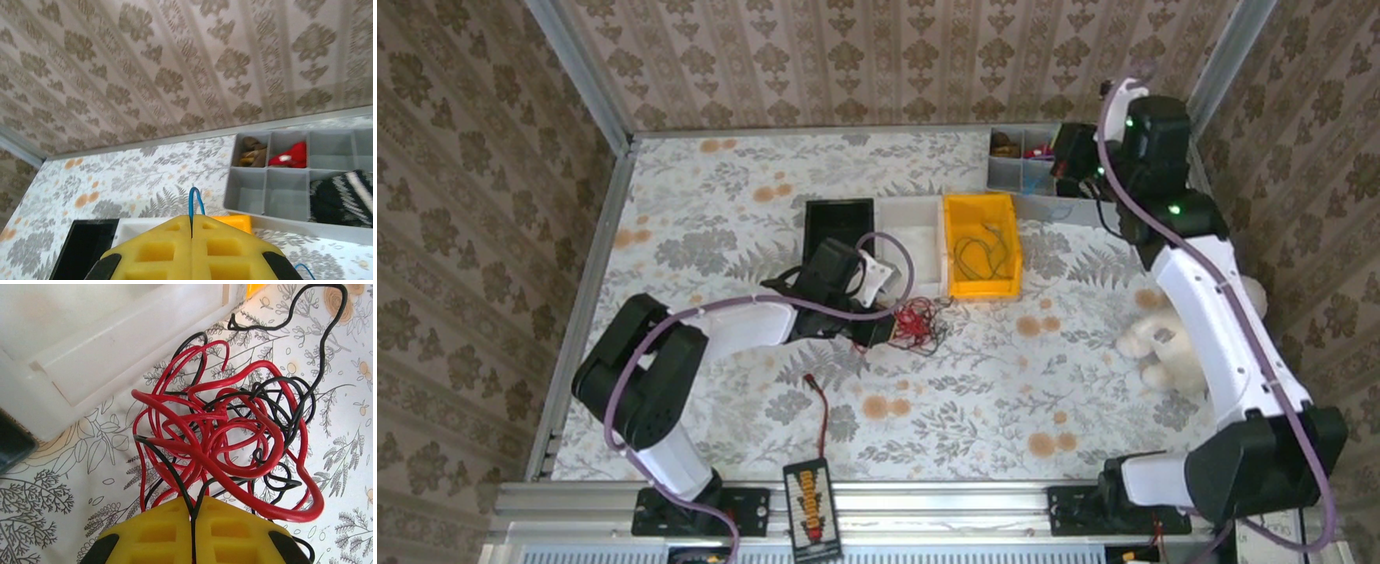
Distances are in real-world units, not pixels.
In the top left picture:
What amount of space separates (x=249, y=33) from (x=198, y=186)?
0.32m

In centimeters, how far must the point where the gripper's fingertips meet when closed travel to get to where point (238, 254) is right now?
2.8

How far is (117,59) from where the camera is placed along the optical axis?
47.3cm

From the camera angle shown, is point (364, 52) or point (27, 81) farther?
point (27, 81)

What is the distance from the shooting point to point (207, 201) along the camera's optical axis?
18.29 inches

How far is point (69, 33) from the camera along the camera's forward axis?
44.1 centimetres

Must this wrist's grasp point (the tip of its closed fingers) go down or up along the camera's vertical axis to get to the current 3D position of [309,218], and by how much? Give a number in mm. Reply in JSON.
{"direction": "down", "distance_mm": 71}

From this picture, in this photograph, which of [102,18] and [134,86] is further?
[134,86]

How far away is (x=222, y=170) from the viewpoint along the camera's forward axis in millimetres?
494

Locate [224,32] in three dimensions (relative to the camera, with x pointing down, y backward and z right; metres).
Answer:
(-0.187, -0.397, 0.063)

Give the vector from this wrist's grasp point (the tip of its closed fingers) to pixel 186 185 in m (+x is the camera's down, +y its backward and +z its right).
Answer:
(0.067, -0.415, -0.006)

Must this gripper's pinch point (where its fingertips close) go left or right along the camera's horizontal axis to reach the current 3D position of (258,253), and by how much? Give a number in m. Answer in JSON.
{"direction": "right", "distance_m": 0.018}

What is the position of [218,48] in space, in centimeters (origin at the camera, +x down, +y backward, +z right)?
(-17.0, -42.0, 5.6)

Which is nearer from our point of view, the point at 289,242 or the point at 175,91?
the point at 289,242

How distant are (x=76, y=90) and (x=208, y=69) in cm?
33.7

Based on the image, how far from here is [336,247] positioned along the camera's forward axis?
0.34 metres

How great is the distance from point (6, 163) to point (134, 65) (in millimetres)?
629

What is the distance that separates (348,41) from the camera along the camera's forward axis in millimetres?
377

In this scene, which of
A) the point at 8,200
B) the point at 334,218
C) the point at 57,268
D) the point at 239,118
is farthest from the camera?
the point at 8,200

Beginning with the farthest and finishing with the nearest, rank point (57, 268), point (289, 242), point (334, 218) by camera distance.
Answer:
point (57, 268), point (289, 242), point (334, 218)

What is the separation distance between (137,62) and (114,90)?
0.11m

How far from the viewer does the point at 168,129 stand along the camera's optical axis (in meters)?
0.63

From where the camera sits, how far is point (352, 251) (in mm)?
325

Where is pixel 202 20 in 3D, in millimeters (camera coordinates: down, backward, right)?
(-203, -385, 24)

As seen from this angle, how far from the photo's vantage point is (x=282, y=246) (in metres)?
0.36

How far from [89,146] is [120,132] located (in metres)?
0.17

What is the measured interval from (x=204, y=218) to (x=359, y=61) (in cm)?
46.5
